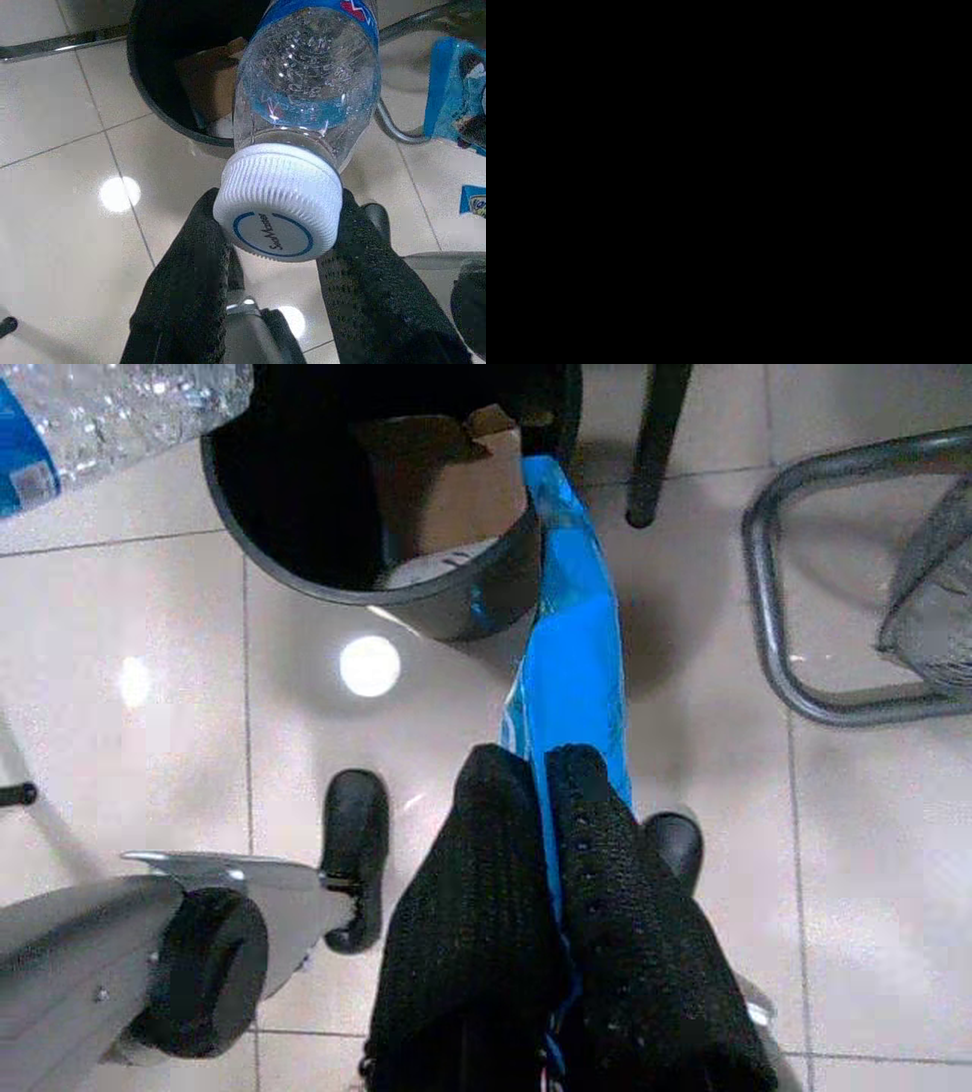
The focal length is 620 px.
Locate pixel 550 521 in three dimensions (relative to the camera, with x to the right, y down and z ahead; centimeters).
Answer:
(1.6, -5.3, 15.7)

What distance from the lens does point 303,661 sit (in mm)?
670

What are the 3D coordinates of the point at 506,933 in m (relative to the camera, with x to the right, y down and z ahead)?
(0.002, 0.021, 0.060)

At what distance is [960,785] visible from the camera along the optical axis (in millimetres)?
564

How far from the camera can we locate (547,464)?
18.6 cm

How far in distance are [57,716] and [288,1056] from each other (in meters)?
0.477

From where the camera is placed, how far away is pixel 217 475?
0.405 meters

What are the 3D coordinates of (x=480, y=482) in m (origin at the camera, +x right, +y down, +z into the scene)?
(-0.007, -0.230, 0.578)

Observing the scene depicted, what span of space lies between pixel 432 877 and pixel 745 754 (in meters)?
0.590

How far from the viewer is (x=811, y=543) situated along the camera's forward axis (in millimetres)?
591

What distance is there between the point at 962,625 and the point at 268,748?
0.613 meters

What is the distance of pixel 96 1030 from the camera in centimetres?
25.7

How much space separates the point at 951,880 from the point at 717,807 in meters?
0.218

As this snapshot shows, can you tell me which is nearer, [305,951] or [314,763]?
[305,951]

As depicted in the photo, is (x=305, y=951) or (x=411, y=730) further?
(x=411, y=730)

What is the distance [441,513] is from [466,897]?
577mm

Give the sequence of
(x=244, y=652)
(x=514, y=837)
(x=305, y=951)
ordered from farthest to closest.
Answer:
(x=244, y=652) > (x=305, y=951) > (x=514, y=837)

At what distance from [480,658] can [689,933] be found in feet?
1.912

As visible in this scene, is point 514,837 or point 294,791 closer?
point 514,837

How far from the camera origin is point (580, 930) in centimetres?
6.3

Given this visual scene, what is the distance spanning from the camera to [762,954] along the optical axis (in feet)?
1.937

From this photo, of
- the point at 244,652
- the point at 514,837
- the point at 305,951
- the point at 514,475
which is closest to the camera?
the point at 514,837

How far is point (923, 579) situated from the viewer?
11.24 inches
